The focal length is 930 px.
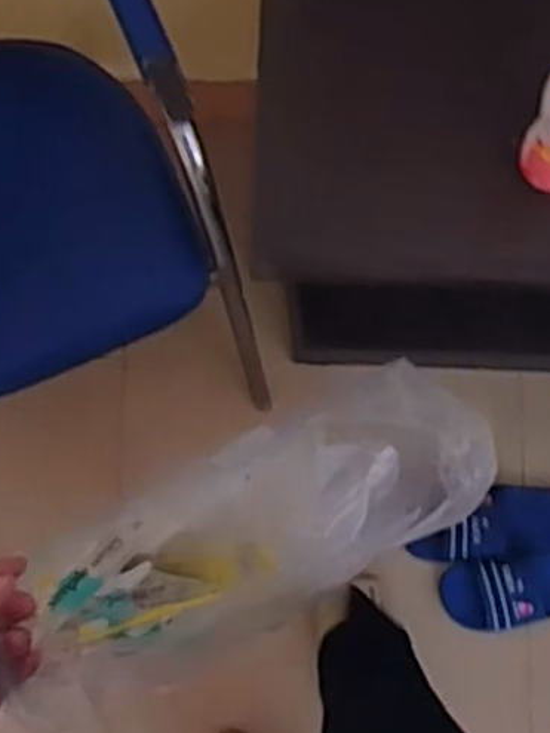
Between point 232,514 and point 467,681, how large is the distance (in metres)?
0.593

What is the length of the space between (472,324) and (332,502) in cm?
50.6

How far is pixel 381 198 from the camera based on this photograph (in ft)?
3.060

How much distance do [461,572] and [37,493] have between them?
0.614 meters

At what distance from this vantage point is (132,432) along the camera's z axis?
138.5 centimetres

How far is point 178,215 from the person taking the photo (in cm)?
102.2

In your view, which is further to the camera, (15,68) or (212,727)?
(212,727)

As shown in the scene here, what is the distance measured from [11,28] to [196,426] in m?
0.576

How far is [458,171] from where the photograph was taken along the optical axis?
93.2 cm

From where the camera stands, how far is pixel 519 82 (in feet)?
2.982

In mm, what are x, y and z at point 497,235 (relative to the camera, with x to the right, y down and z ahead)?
(224, -131, 941)

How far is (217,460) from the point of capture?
905mm

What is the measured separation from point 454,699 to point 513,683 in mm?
86

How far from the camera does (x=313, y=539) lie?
805 millimetres

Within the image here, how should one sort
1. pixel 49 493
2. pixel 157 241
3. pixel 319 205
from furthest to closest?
pixel 49 493 → pixel 157 241 → pixel 319 205

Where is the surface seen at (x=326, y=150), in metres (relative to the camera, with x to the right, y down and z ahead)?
(0.051, -0.207, 0.924)

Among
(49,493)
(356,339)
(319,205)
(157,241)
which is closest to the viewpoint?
(319,205)

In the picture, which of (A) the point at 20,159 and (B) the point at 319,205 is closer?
(B) the point at 319,205

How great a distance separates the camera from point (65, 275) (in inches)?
40.49

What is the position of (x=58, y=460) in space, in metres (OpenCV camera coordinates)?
(-0.310, 0.137, 1.357)

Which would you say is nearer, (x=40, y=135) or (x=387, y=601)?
(x=40, y=135)

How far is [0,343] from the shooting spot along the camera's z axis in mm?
1010

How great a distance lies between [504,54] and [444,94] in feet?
0.218
